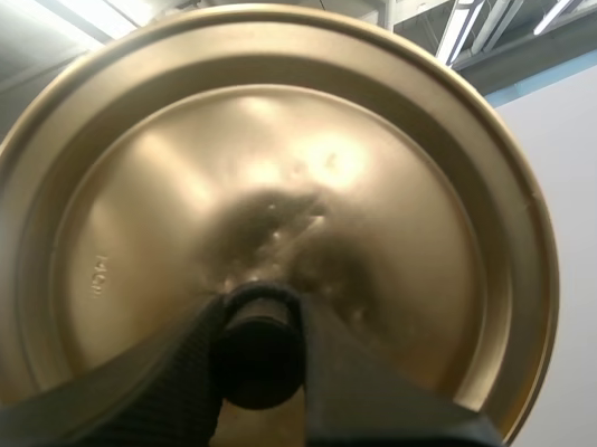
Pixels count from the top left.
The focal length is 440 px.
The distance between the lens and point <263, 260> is 15.0 cm.
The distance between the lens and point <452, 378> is 15.2 cm.
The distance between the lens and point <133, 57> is 14.3 cm.
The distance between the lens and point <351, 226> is 14.8 cm.
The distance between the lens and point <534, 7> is 381.6 cm.
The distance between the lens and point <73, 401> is 6.7 cm.
